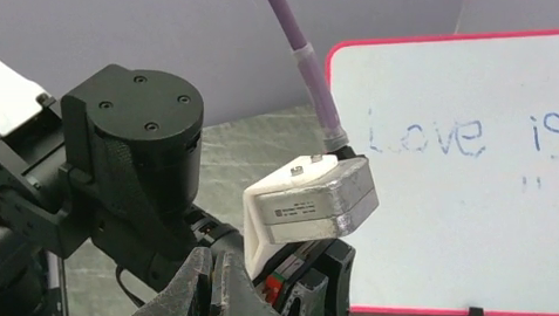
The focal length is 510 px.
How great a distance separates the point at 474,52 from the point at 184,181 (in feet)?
1.398

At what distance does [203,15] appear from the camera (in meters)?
0.735

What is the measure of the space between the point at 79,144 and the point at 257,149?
0.524 m

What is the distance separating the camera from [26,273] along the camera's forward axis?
498 millimetres

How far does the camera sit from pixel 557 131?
54.6cm

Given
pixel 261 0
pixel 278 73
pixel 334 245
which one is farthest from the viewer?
pixel 278 73

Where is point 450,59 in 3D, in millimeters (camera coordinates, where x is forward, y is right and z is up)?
(574, 183, 105)

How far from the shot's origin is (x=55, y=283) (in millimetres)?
567

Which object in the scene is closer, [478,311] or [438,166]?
[478,311]

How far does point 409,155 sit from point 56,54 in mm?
478

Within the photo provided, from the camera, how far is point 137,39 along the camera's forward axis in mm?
713

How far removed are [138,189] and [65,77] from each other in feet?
1.737

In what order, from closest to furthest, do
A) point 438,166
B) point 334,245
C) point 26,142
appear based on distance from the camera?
point 334,245 → point 26,142 → point 438,166

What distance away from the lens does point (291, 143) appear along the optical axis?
0.787m

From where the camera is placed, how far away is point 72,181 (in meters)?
0.272

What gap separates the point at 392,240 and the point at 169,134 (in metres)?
0.368

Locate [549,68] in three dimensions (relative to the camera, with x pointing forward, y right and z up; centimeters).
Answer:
(55.9, 27.8, 9.2)

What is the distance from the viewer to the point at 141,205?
25.3 cm

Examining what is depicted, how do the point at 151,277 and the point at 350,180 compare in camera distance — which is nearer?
the point at 350,180

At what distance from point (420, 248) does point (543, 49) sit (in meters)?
0.246

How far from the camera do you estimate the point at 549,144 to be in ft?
1.787

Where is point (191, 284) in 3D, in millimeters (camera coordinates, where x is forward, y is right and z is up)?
(108, -19, -28)
